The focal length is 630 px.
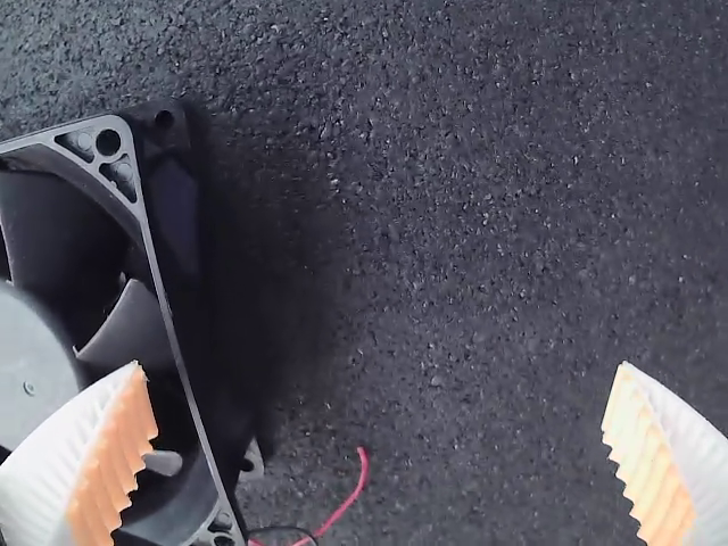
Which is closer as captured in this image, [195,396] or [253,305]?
[195,396]

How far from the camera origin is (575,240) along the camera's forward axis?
0.425 feet

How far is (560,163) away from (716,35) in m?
0.053

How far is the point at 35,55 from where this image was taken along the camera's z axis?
116mm

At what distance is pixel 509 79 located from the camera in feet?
0.390

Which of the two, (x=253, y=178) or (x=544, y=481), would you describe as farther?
(x=544, y=481)

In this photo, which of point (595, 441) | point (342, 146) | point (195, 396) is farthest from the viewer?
point (595, 441)

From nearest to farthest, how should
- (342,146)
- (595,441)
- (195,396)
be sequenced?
(195,396) → (342,146) → (595,441)

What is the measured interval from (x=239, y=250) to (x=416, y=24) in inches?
2.38

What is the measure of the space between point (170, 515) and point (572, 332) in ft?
0.325

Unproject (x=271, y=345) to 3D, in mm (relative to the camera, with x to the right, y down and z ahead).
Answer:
(-23, 13, 139)

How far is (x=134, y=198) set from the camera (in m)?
0.095

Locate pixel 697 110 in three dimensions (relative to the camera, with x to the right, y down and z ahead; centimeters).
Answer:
(7.4, -4.0, 11.8)

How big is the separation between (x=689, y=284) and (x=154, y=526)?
0.447 feet

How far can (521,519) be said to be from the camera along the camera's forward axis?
155mm

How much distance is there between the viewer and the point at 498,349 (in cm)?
13.8

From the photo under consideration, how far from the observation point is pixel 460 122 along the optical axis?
4.80 inches

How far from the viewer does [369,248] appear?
131 millimetres

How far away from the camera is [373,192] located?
127 millimetres

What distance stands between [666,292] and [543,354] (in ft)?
0.110

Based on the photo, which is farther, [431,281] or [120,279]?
[431,281]

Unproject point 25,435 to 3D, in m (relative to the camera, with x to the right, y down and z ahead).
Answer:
(-0.075, 0.032, 0.112)

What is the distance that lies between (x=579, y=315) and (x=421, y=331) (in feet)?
0.119
